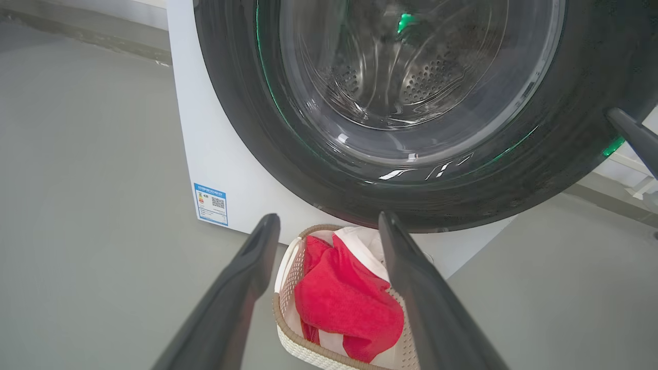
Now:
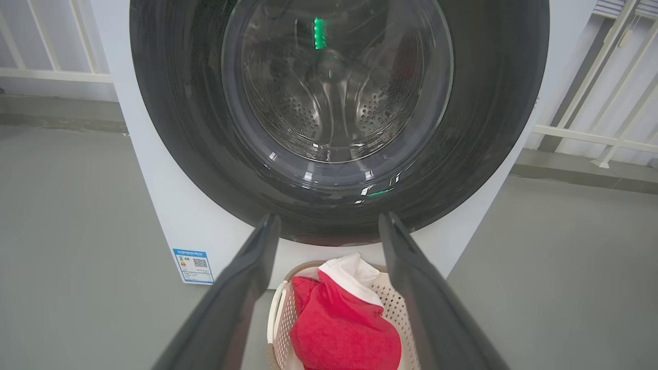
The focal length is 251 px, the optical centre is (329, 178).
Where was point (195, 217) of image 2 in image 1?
[222, 156]
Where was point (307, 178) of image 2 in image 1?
[340, 140]
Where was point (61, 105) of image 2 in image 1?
[99, 20]
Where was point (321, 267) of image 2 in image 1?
[336, 232]
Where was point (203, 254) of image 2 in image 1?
[223, 194]
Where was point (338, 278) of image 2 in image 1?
[352, 246]
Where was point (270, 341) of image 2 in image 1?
[277, 291]
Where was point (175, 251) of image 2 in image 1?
[195, 185]
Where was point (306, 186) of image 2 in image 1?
[337, 148]
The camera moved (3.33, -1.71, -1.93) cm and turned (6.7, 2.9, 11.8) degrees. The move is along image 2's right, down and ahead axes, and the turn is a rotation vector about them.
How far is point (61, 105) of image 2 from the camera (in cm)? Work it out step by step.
Same point in image 1: (99, 20)
Lens distortion: too large to triangulate
Depth by eye ≈ 107.6 cm
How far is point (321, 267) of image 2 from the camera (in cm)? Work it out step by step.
Same point in image 1: (336, 232)
Lens distortion: small
Without the rotation = (336, 232) rotated by (-6.7, -2.9, -11.8) degrees = (338, 262)
Disparity in x = 338 − 321 = 17 px
Pixels from centre = 338 − 329 = 9 px
Depth = (focal length × move right − pixels from centre × move ahead) ÷ disparity = (251 × 3.33 − 9 × (-1.93)) ÷ 17 = (835.83 − (-17.37)) ÷ 17 = 853.2 ÷ 17 = 50.2 cm
